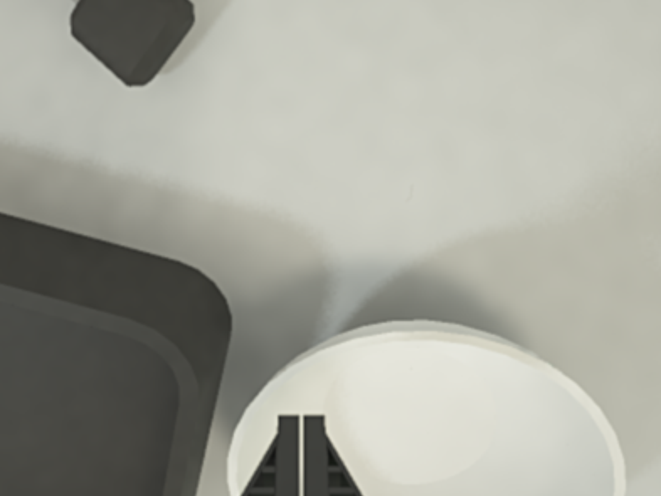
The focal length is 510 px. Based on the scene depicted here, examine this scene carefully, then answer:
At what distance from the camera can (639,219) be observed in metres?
0.169

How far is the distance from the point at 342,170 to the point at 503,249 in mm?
61

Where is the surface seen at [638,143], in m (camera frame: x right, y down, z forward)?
(0.093, -0.031, 0.160)

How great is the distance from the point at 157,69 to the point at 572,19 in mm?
121

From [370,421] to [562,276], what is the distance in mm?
89

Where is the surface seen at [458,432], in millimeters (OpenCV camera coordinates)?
(50, 73, 201)

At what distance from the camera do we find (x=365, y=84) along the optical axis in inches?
6.23

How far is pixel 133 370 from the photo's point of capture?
0.662 ft

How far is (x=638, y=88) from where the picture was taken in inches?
6.08

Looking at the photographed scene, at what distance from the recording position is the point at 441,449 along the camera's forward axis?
0.205 m

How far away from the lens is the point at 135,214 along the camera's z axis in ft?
0.588

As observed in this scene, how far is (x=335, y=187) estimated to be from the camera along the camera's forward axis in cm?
17.1

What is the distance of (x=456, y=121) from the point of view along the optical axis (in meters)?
0.161
